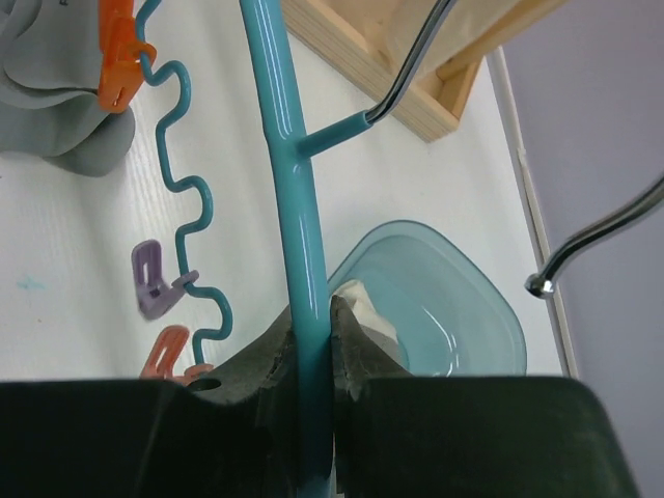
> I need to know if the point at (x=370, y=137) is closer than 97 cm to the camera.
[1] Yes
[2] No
[1]
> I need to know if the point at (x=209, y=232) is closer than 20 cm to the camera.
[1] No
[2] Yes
[1]
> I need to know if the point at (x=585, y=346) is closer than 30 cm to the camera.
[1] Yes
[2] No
[2]
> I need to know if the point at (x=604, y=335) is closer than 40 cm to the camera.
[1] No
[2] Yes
[1]
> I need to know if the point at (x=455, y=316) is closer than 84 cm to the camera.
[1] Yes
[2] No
[1]
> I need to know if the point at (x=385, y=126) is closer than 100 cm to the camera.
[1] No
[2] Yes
[2]
